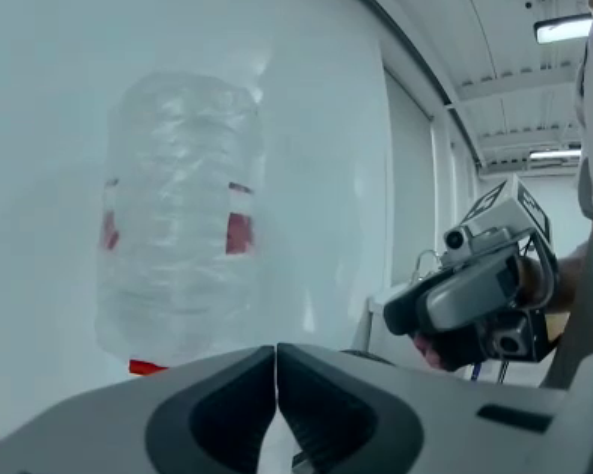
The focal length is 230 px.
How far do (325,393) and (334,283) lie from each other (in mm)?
861

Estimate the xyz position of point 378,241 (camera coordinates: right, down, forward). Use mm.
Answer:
(420, 24, 1140)

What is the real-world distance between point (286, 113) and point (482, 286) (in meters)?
0.777

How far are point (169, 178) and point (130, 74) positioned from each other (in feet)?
1.485

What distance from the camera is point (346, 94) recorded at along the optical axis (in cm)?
96.9

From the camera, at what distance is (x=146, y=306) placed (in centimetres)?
24.4

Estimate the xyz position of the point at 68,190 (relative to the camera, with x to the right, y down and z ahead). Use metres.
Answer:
(-0.483, -0.099, 0.342)

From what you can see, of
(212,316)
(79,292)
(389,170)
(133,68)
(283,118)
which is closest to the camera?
(212,316)

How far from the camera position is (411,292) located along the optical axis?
0.539ft

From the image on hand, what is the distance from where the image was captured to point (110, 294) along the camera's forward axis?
0.231 metres

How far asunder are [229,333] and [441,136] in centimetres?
309.3

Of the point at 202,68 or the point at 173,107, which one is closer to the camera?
the point at 173,107

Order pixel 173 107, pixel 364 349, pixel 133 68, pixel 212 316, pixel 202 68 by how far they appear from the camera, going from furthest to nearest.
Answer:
pixel 364 349
pixel 202 68
pixel 133 68
pixel 212 316
pixel 173 107

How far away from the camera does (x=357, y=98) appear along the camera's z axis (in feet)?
3.362

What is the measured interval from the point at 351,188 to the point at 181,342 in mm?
883

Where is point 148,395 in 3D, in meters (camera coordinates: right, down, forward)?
(-0.042, 0.046, 0.050)

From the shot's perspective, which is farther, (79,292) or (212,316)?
(79,292)

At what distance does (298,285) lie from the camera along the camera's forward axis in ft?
2.549

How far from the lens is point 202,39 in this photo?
0.518 metres

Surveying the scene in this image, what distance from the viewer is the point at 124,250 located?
0.234 m

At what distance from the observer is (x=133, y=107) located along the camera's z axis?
226mm

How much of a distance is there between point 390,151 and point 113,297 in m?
1.404

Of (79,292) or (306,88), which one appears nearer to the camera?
(79,292)
